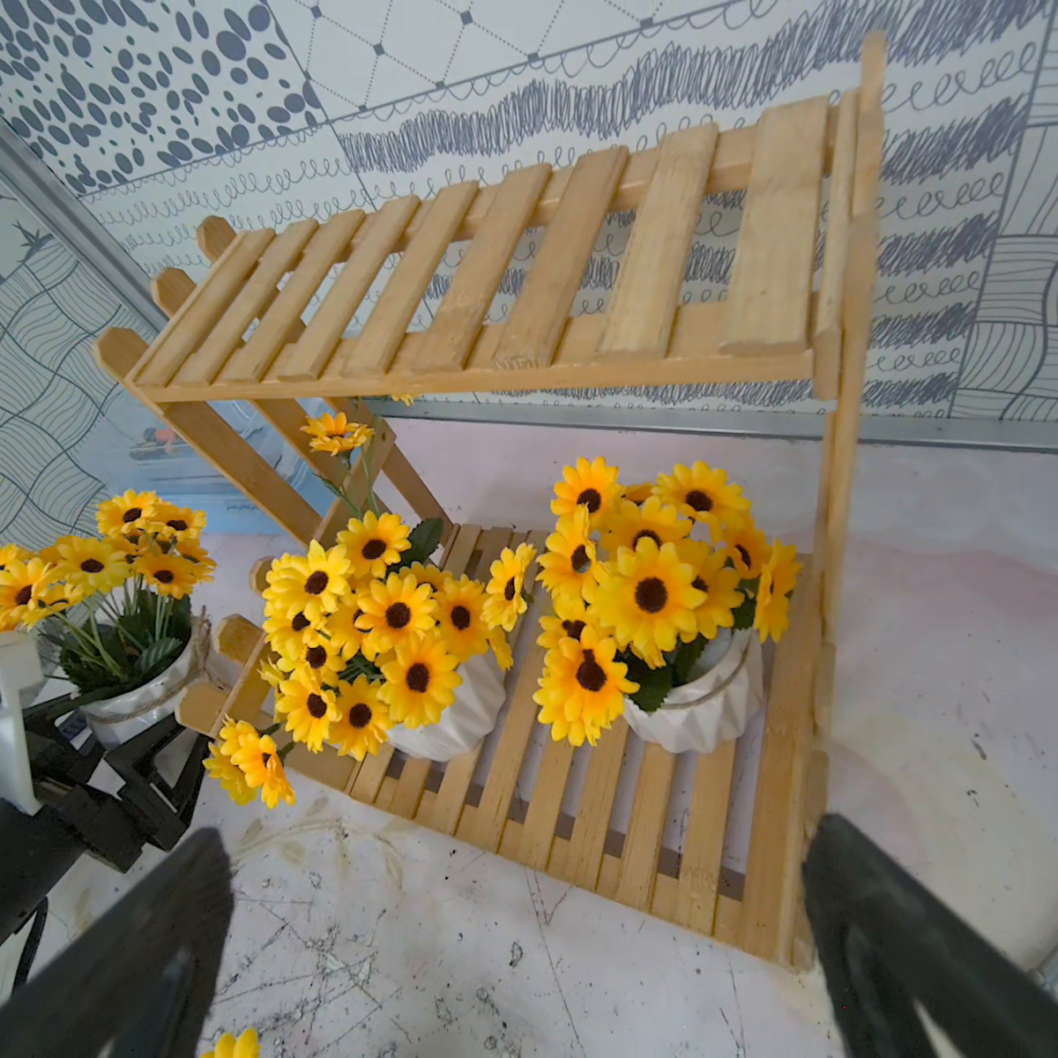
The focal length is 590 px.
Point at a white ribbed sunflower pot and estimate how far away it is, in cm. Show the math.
Location: (456, 733)
Opposite edges: (412, 756), (503, 673)
Span in pixels = √((503 − 412)² + (756 − 673)²) = 123 px
Physical span ≈ 7.4 cm
Distance from the camera = focal length × physical span / span in pixels = 590 × 7.4 / 123 = 35.5 cm
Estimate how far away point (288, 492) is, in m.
0.35
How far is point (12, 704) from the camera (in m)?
0.31
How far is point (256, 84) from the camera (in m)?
0.43
